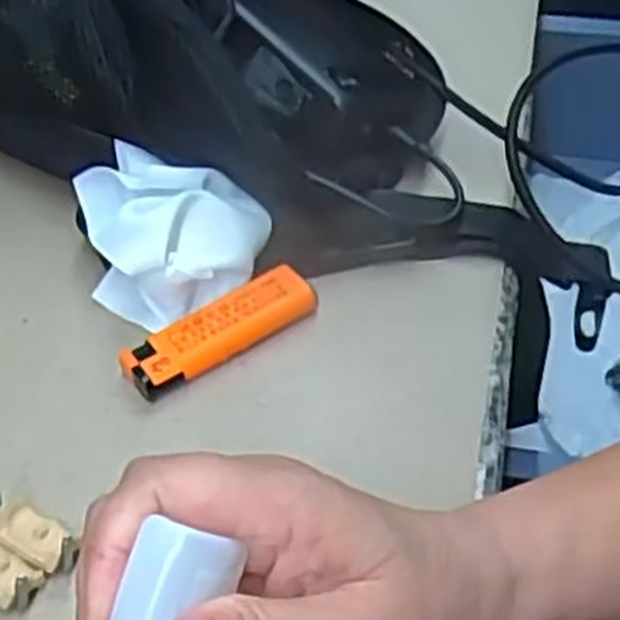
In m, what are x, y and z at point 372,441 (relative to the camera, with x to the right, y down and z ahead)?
(0.022, 0.049, 0.374)

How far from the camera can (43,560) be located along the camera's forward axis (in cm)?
33.4

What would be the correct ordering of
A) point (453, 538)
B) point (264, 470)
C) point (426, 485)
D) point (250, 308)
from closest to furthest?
point (264, 470), point (453, 538), point (426, 485), point (250, 308)

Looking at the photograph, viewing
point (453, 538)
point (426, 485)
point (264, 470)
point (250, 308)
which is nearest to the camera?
point (264, 470)

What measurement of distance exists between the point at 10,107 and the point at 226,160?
0.112m

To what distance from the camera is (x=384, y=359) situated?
40.2 cm

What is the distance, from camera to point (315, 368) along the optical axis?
1.304 ft

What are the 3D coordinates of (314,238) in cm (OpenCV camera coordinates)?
(0.1, -2.9, 42.3)

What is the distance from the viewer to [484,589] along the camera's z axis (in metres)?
0.277

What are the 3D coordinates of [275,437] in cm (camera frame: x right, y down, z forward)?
(-1.4, 4.9, 38.0)

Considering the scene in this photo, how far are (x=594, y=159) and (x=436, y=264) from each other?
0.458 meters

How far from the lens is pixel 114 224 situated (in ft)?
1.333

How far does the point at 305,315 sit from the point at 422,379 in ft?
0.177

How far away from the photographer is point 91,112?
1.440 ft

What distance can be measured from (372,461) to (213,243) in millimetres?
112

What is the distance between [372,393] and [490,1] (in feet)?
1.340

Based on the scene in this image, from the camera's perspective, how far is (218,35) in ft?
1.399

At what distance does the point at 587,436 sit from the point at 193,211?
1.197 feet

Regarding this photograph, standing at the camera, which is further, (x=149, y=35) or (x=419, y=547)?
(x=149, y=35)

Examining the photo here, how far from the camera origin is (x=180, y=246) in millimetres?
409

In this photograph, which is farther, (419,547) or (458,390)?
(458,390)

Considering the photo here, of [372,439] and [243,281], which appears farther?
[243,281]

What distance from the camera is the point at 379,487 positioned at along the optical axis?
36.4 cm
